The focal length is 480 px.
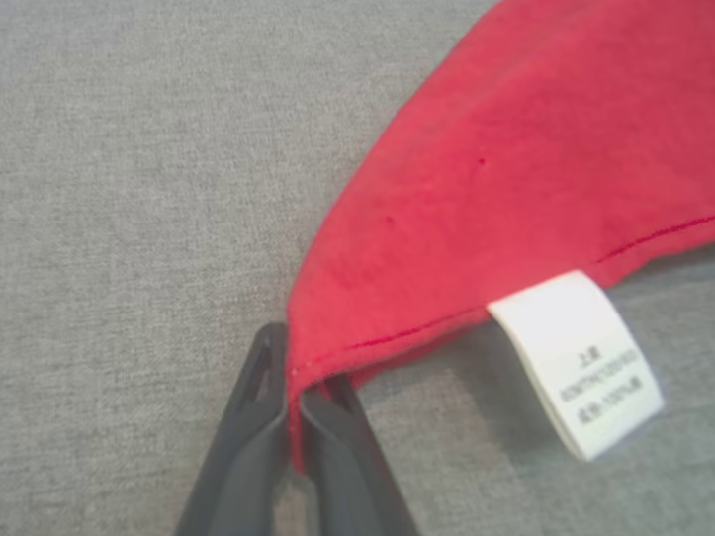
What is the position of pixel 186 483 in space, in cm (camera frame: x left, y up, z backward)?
(3.3, -4.2, -8.9)

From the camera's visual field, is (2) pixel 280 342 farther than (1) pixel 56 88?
No

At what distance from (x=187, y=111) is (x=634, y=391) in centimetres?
13.9

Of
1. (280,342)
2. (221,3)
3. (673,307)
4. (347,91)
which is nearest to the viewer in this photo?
(280,342)

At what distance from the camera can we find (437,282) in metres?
0.102

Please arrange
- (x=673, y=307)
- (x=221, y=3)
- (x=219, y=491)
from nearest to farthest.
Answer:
(x=219, y=491) → (x=673, y=307) → (x=221, y=3)

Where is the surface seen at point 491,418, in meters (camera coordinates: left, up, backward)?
(-0.030, -0.034, -0.109)

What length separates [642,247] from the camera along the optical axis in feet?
0.393

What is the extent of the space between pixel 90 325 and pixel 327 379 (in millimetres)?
58

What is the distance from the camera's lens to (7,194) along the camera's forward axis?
0.394ft

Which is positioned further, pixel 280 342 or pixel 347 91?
pixel 347 91

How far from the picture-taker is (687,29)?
5.06 inches

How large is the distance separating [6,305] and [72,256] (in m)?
0.019

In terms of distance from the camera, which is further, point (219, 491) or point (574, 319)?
point (574, 319)

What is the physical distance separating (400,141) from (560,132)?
3.7 centimetres

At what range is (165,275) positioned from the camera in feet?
0.373

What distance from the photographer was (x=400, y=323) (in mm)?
96

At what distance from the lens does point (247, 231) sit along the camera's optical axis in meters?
0.126

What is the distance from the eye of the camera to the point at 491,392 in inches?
4.43

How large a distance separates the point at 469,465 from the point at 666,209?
77mm

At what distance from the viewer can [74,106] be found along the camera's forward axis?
0.473 feet

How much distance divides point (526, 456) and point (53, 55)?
188mm

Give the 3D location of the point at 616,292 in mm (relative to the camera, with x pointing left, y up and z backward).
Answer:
(-68, -7, -134)
